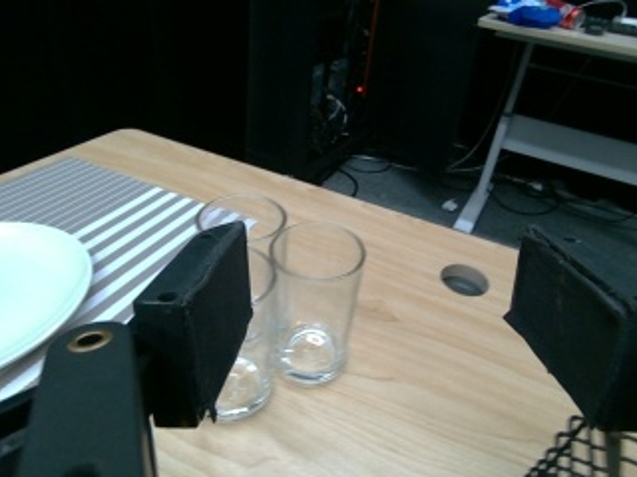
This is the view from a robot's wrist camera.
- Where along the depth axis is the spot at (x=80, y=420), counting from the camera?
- ~5.2 centimetres
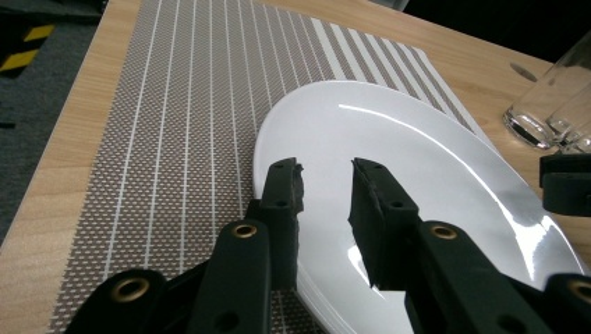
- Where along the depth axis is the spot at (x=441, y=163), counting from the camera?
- ~21.0 centimetres
